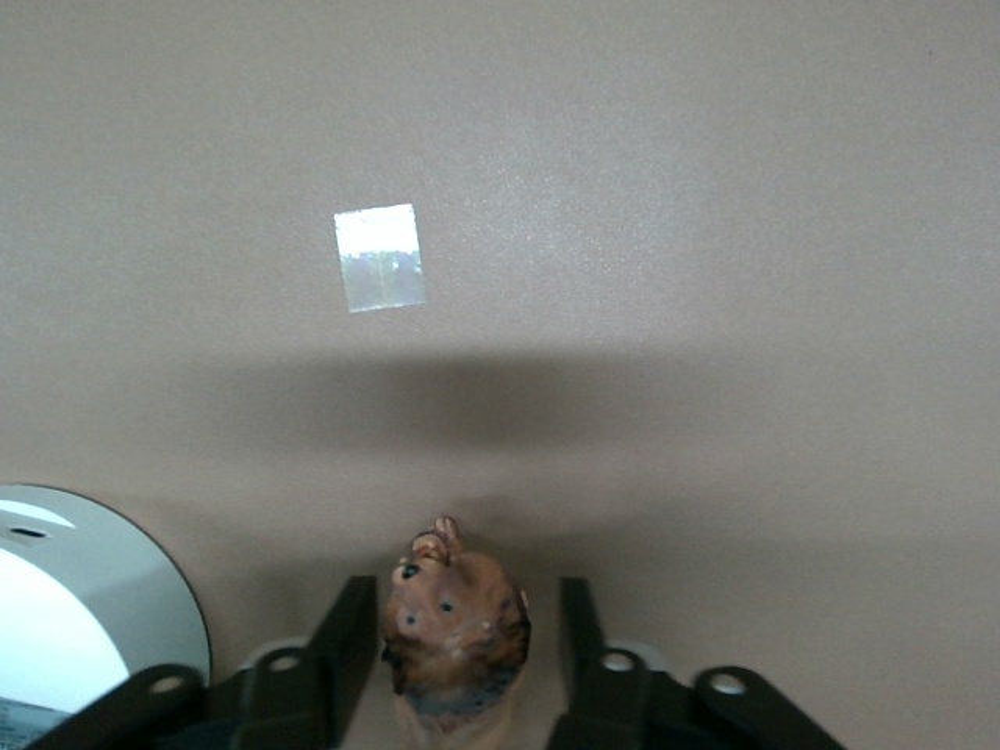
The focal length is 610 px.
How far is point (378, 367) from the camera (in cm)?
18.4
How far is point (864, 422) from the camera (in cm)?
18.8
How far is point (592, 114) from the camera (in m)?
0.176
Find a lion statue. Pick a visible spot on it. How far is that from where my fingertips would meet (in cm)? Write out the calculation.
Where the fingertips would meet: at (466, 610), depth: about 16.4 cm
Lion statue: at (452, 635), depth: about 12.3 cm
Forward = object depth - fingertip depth = 12.3 - 16.4 = -4.1 cm
Right of the fingertips: about 0.0 cm
Down from the fingertips: about -1.0 cm
Straight-line distance = sqrt(forward^2 + right^2 + down^2) = sqrt((-4.1)^2 + 0.0^2 + (-1.0)^2) = 4.2 cm
